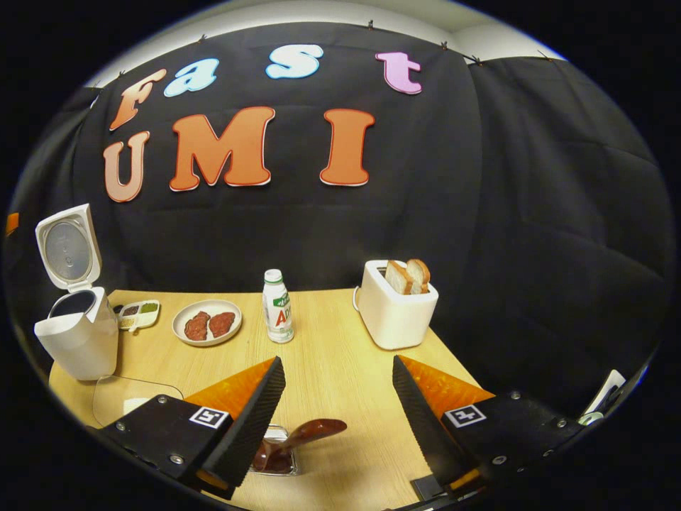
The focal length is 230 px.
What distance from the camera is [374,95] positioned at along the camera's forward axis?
1.877ft

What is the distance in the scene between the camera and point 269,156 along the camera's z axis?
602mm

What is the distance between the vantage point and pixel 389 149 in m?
0.653

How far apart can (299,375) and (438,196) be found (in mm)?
759

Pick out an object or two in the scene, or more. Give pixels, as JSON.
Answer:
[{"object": "chopstick holder", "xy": [279, 461]}, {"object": "wooden spoon", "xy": [299, 434]}]

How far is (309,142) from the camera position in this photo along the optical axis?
23.87 inches

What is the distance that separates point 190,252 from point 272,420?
0.676m

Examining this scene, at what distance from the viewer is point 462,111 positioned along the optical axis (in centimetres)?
62.3

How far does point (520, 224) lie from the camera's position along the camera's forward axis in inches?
22.94

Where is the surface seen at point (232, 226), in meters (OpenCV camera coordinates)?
(-0.350, -0.110, 0.671)

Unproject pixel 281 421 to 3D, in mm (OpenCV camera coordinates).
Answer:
(-98, 312, 270)

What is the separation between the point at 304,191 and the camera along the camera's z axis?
665 millimetres

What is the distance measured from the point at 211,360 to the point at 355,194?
66.0 centimetres

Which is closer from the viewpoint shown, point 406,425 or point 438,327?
point 406,425

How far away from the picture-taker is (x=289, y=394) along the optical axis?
0.334 m

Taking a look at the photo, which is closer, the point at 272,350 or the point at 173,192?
the point at 272,350

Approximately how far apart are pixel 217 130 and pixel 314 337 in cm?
74.8

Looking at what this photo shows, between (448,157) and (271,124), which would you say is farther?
(448,157)
